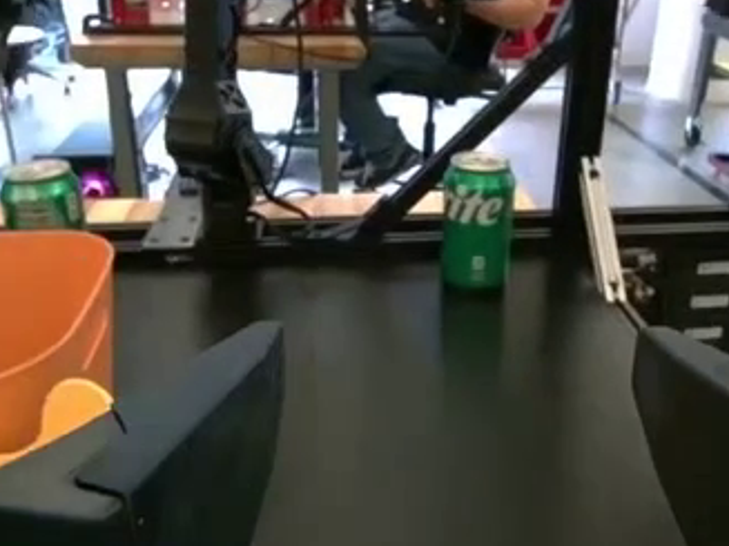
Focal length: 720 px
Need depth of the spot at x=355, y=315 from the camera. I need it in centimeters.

The depth is 65.1 centimeters.

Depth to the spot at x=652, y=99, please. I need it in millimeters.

3729 millimeters.

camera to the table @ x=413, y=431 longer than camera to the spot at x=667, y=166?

No.

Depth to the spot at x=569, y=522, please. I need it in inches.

It's 17.1 inches away.

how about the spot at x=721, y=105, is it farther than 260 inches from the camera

No.

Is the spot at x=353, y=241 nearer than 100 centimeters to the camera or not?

Yes.

